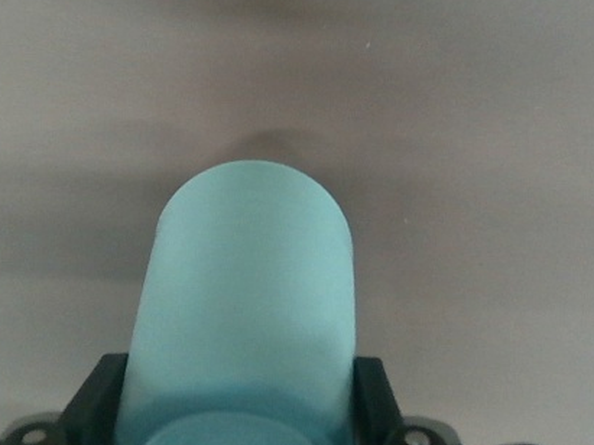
The spot at [207, 354] appears at a camera distance of 12.3 centimeters.
The estimated depth of the spot at [46, 237] from the camera is 24.7 centimeters.
In this image, the depth of the spot at [148, 122] is roughly 21.7 centimeters.
The photo places the spot at [133, 146] at a depth of 22.3 centimeters.
Ranking the spot at [422, 140] and the spot at [165, 281] by depth, the farther comes out as the spot at [422, 140].
distance from the spot at [422, 140] to the spot at [207, 354] is roughly 13.6 centimeters
The spot at [133, 146] and the spot at [46, 237] sit about 6.4 centimeters from each other.
Measured from the camera, the spot at [513, 100] is 21.3 centimeters away.
